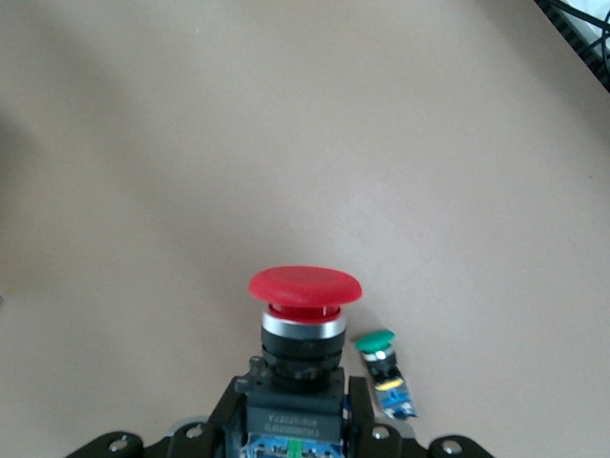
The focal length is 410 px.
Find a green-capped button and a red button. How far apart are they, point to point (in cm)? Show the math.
Green-capped button: pixel (375, 341), depth ≈ 36.2 cm
Red button: pixel (308, 294), depth ≈ 13.0 cm
Gap across the image ≈ 8.1 cm
Depth gap = 36.2 − 13.0 = 23.2 cm
Total distance = √(gap across the image² + depth gap²) = √(8.1² + 23.2²) = 24.6 cm
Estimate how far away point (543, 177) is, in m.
0.390
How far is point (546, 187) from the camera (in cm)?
39.0
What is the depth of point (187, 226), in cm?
40.1
